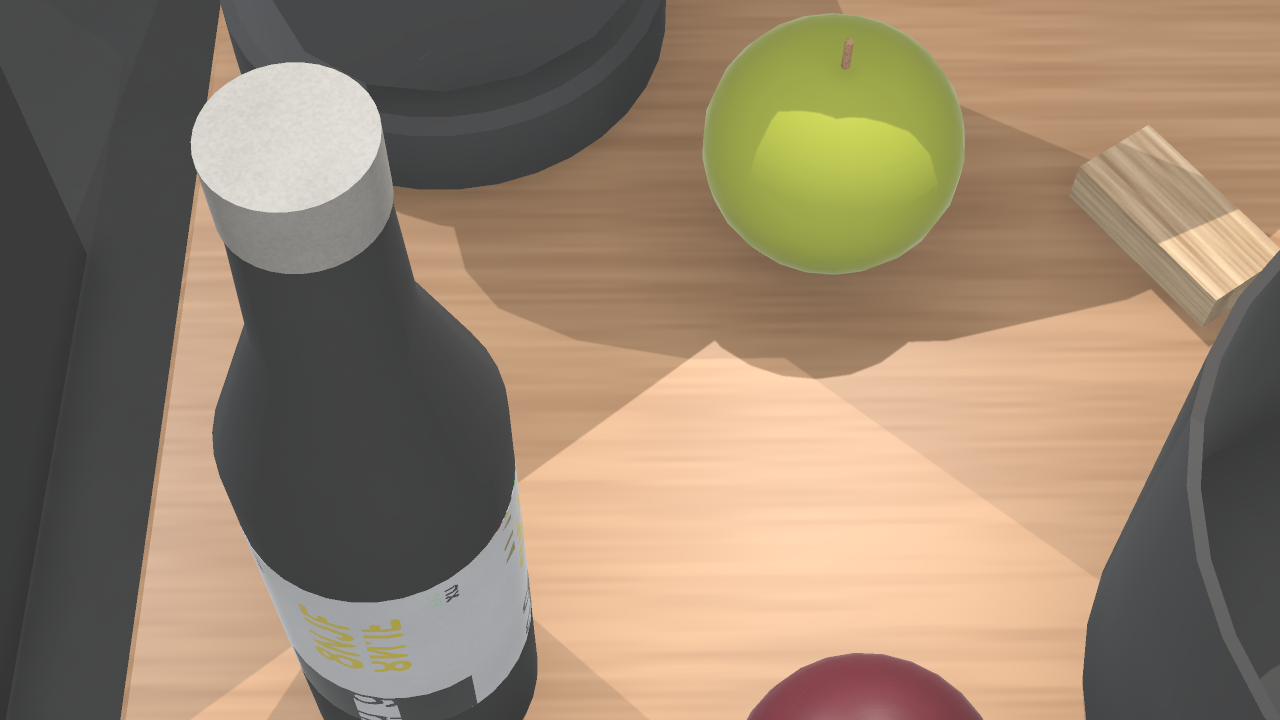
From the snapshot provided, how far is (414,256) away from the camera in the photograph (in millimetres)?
548

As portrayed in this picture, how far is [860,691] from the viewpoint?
411mm

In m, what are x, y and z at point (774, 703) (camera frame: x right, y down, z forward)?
(0.032, 0.081, 0.421)

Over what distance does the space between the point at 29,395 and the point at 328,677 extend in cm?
98.9

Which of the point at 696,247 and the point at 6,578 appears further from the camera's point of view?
the point at 6,578

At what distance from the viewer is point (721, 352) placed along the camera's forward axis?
0.531 meters

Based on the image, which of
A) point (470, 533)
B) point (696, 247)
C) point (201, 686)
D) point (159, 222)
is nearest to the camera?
point (470, 533)

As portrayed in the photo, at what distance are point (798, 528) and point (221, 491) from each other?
0.164m

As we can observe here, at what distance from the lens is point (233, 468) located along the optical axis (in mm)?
347

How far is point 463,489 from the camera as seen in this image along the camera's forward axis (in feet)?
1.142

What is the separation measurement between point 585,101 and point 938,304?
0.408ft

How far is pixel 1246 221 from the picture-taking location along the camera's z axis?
1.769 ft

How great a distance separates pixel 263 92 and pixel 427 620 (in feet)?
0.448

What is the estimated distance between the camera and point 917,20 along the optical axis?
1.966ft

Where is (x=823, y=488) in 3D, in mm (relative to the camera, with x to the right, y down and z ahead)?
(52, 37, 508)

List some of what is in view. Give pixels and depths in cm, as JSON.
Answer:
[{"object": "block", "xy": [1173, 223], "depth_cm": 53.8}]

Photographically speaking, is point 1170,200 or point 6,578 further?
point 6,578

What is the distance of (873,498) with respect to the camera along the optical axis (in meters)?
0.507
